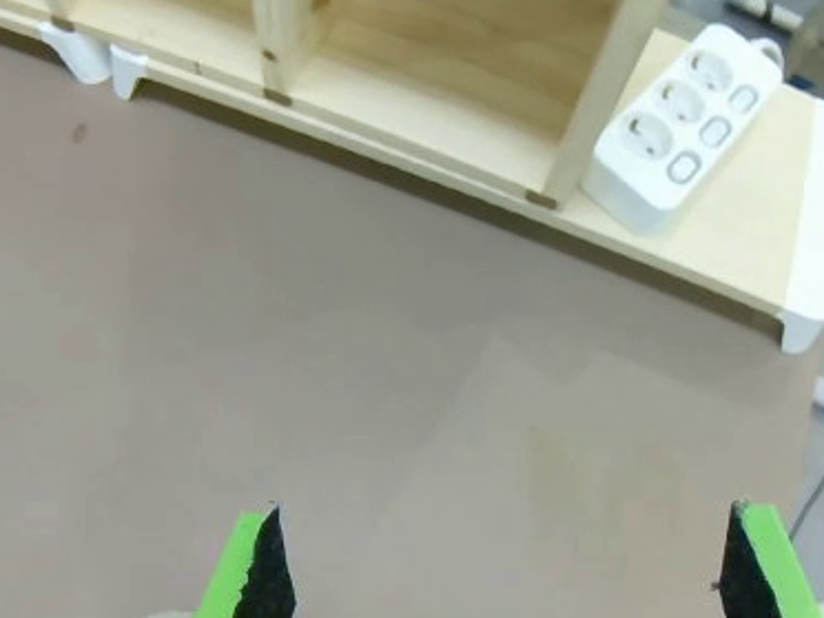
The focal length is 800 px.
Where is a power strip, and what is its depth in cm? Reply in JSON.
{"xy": [683, 122], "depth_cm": 52.8}
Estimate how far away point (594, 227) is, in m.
0.529
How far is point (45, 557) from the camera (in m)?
0.443
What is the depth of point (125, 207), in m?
0.538
